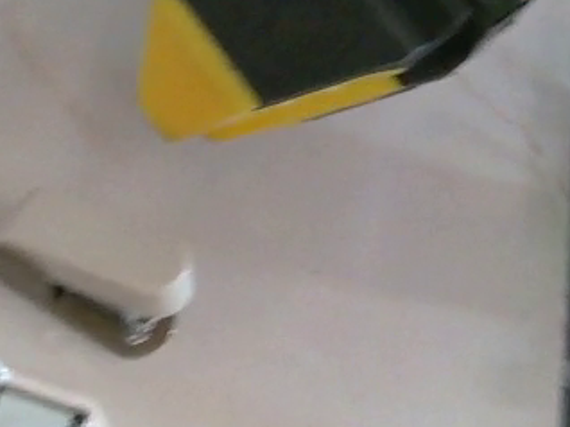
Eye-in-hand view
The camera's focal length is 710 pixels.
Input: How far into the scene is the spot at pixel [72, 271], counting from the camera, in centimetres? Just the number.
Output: 20.5
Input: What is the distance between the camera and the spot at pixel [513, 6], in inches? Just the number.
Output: 6.2
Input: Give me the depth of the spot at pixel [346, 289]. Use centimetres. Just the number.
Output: 28.5
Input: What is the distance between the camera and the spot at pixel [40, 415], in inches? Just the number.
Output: 7.9
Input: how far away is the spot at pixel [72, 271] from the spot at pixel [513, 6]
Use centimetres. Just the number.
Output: 13.7
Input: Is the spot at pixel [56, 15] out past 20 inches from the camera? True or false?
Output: false
